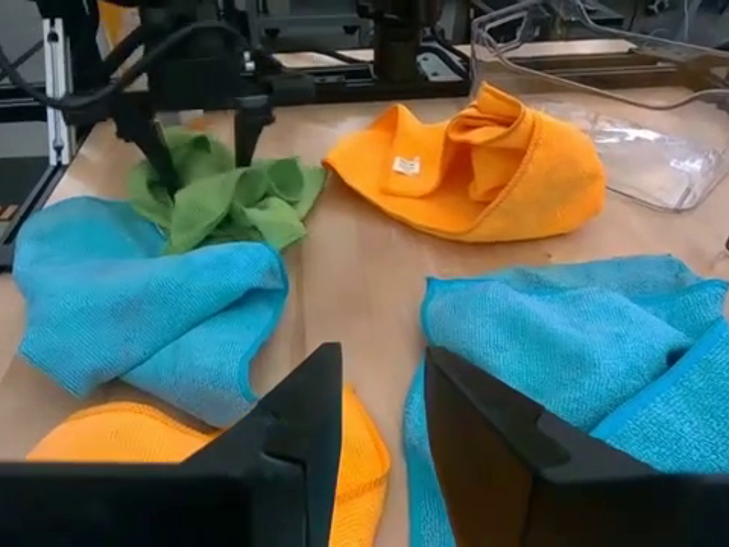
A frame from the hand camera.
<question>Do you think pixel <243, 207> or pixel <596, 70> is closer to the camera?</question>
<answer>Pixel <243, 207></answer>
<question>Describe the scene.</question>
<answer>Several blue, orange and green cloths lie crumpled on a light wooden surface. Black gripper fingers are in the foreground, and another black gripper is at the green cloth. Clear plastic, cables and dark equipment are visible towards the back.</answer>
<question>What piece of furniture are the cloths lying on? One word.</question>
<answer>Table</answer>
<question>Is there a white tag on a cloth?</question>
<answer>Yes, one of the orange cloths has a small white tag.</answer>
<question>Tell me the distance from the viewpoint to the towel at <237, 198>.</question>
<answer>Approx. 34.2 centimeters</answer>
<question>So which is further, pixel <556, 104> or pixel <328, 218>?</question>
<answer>Pixel <556, 104></answer>
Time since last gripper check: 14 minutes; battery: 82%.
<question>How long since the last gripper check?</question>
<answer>14 minutes</answer>
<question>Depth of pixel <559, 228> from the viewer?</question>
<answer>Approx. 38.5 centimeters</answer>
